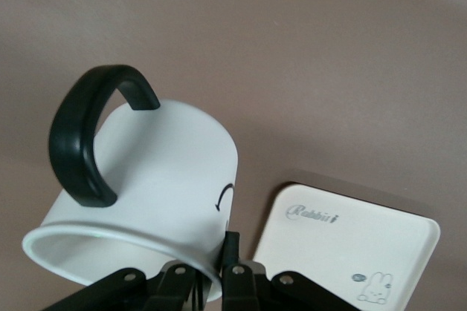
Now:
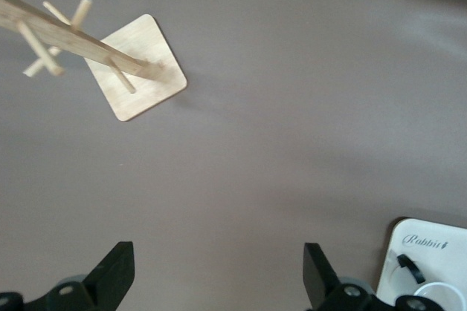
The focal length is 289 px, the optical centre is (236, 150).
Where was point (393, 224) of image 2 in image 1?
[278, 190]
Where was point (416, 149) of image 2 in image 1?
[318, 93]
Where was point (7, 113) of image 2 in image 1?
out of view
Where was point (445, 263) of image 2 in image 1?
[332, 239]
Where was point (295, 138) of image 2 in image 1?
[150, 54]
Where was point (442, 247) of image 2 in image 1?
[332, 221]
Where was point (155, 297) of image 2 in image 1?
out of view
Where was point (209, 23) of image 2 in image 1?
out of view
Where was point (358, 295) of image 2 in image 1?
on the gripper
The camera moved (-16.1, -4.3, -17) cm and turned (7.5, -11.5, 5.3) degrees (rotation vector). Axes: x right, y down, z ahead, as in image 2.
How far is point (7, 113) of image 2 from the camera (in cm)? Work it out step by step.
Same point in image 1: out of view, so can't triangulate
Depth by eye: about 60.3 cm
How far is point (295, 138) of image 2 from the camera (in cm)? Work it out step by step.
Same point in image 1: (150, 54)
Lens distortion: small
Without the rotation = (150, 54) rotated by (-7.5, 11.5, -5.3) degrees = (206, 103)
Shift in x = 206 - 295 = -89 px
Pixels from centre = 206 - 236 = -30 px
Depth = (focal length * move right - pixels from centre * move ahead) / shift = (289 * (-16.1) - (-30) * (-17)) / (-89) = (-4652.9 - 510) / (-89) = -5162.9 / (-89) = 58.0 cm
